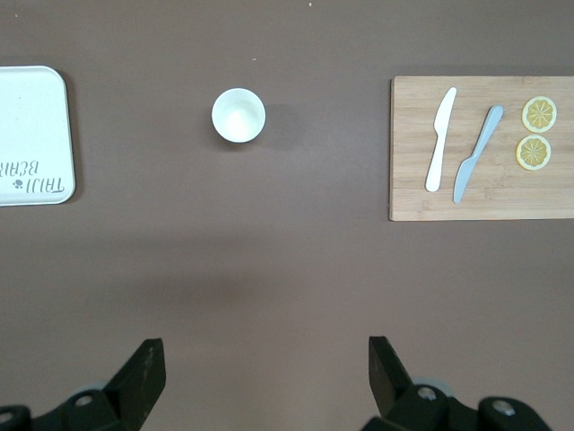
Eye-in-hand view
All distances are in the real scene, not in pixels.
Operator: Between pixel (x=174, y=319) and pixel (x=184, y=162), how far is it? Round it. Say it as you would aloud.
Robot: Twenty-seven centimetres
Operator: How far away from the viewer does pixel (x=158, y=33) sit? Round it. Say it as you would aloud.
Robot: Fifty-six centimetres
Operator: Are the camera and pixel (x=95, y=21) separated by more than 40 centimetres? Return a boolean.
Robot: True
Operator: Find the real distance, not the image one, between pixel (x=158, y=33) and pixel (x=456, y=321). Round it. Say it as you would aloud.
Robot: Seventy-one centimetres
Operator: In the actual world, pixel (x=538, y=178) is how far from pixel (x=95, y=21)? Round it. Say it as you would aloud.
Robot: Seventy-eight centimetres
Operator: Please tell me the depth of pixel (x=184, y=162) as seen from the camera. Round it. Say it as you would aloud.
Robot: Fifty-eight centimetres
Operator: How far is pixel (x=538, y=178) from me, looking through this camera? Round it. Say it as you would aloud.
Robot: Fifty-eight centimetres
